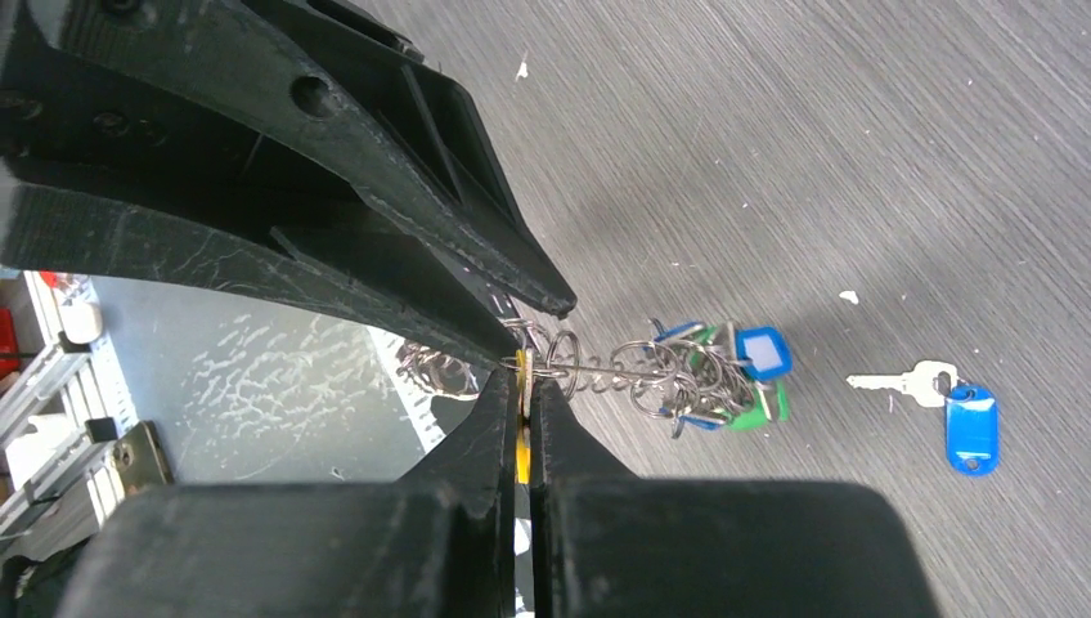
Input: Quick question, how long is the blue-tagged key seen at (971,402)? Report lengths in millimeters. Number only.
Output: 50
Input: Camera-to-blue-tagged key seen at (971,402) range? Report lengths in millimeters. Number only.
Output: 296
